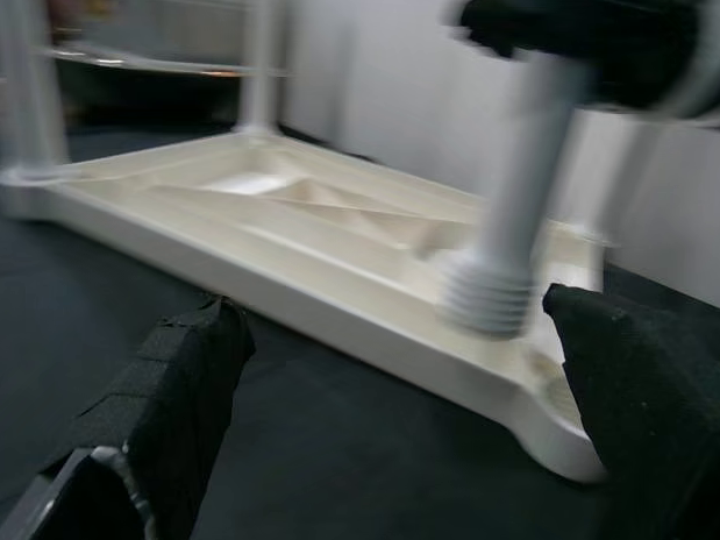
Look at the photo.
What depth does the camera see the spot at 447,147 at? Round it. About 70 centimeters
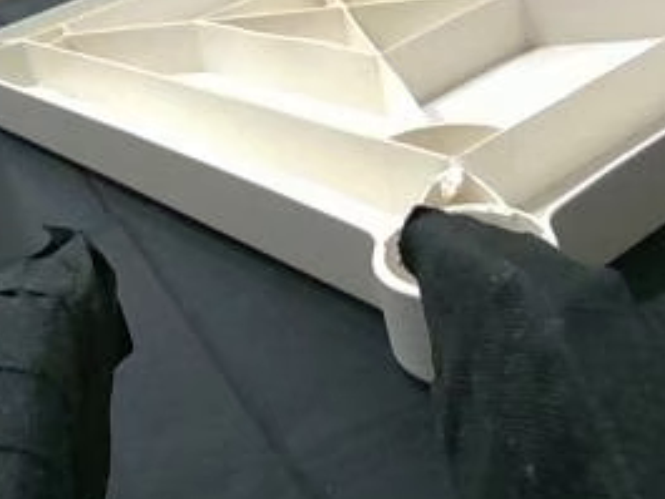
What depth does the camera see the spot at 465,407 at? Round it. About 9 centimeters
